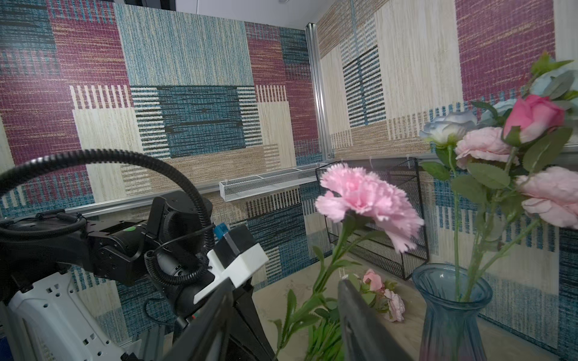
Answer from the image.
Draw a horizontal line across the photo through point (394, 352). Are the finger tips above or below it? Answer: Above.
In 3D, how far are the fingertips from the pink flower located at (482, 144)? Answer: About 14.6 in.
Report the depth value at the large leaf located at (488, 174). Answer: About 11.2 in.
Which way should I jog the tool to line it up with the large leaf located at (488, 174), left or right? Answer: Right.
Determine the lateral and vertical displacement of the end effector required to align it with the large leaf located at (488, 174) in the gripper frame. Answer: 11.2 in to the right, then 1.4 in down.
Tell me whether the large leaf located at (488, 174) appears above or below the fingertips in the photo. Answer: Above.
